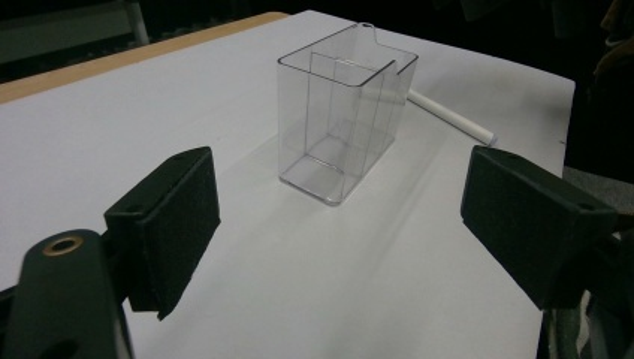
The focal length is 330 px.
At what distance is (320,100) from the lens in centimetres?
20.9

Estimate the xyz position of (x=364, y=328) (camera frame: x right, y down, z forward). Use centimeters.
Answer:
(2.7, 8.6, 18.7)

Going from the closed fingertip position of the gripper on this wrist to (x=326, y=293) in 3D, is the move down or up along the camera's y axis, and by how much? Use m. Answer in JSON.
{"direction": "down", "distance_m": 0.069}

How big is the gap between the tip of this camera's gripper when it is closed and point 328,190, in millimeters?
145

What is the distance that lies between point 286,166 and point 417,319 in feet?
0.475

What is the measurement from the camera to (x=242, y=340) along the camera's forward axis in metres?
0.177

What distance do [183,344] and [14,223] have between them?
6.32 inches

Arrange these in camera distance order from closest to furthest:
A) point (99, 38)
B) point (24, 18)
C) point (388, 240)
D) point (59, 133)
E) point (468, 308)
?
point (468, 308)
point (388, 240)
point (59, 133)
point (24, 18)
point (99, 38)

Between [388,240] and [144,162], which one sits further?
[144,162]

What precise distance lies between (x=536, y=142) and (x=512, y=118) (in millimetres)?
49

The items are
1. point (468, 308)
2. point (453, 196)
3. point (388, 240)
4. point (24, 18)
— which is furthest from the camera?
point (24, 18)

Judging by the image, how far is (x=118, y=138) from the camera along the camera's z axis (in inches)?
12.13

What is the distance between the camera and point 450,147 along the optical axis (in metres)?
0.336

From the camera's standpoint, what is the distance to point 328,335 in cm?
18.2

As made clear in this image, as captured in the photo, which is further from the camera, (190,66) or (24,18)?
(24,18)

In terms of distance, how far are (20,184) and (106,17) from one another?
1709mm

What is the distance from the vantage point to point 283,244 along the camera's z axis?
0.228 metres

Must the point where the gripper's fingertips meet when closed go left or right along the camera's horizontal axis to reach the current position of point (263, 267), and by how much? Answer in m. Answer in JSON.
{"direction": "left", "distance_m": 0.045}

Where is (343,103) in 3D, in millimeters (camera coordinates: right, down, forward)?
(16, -47, 203)

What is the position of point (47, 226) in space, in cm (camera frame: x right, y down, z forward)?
(-18.9, 3.3, 22.5)

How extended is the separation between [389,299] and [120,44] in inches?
78.58

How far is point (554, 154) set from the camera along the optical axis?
341 millimetres

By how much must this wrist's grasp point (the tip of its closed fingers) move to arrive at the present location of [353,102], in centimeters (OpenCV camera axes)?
(1.3, -4.9, 8.8)

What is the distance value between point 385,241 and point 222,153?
168mm

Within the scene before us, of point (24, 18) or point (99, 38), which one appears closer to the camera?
point (24, 18)

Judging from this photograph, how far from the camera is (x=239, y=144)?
0.315 meters

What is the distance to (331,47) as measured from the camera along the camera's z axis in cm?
26.6
